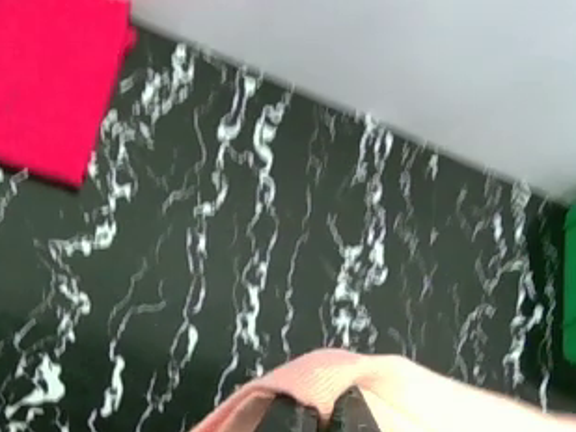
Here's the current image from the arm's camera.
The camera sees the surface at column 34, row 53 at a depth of 72.8 cm.
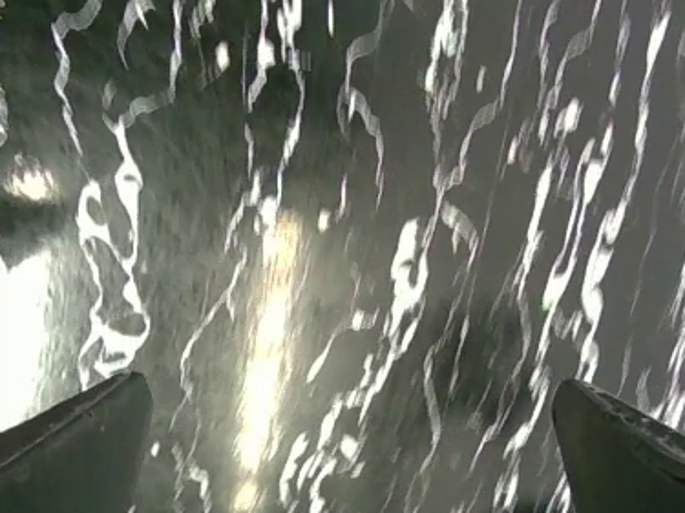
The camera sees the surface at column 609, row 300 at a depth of 50.1 cm.
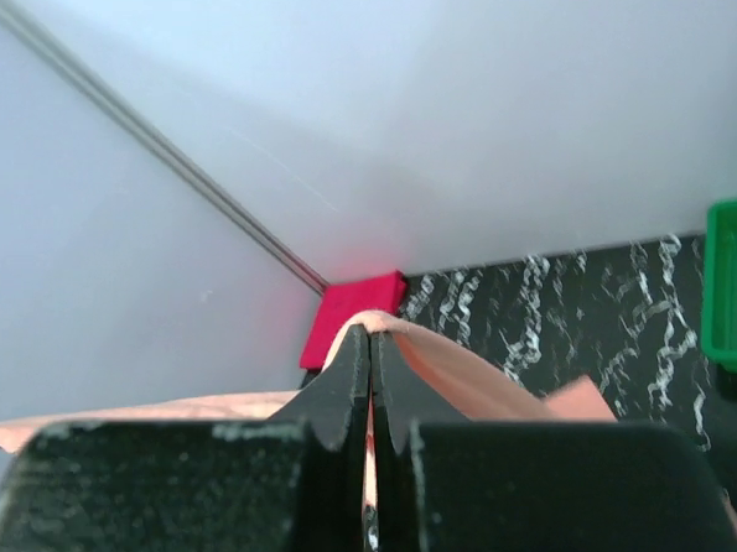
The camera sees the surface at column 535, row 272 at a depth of 86.8 cm.
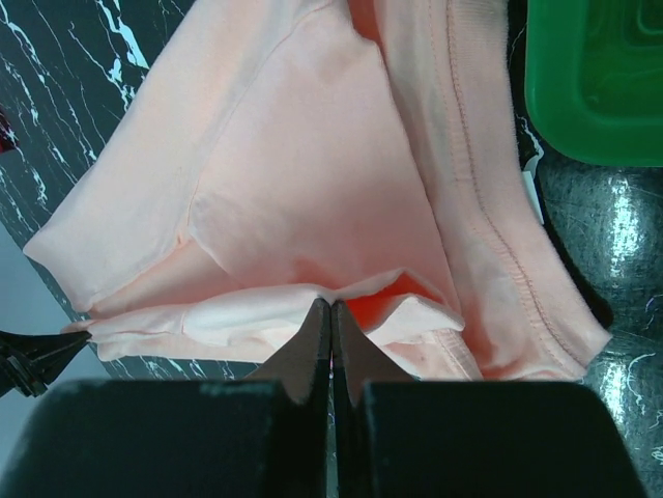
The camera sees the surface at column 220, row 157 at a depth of 25.5 cm.
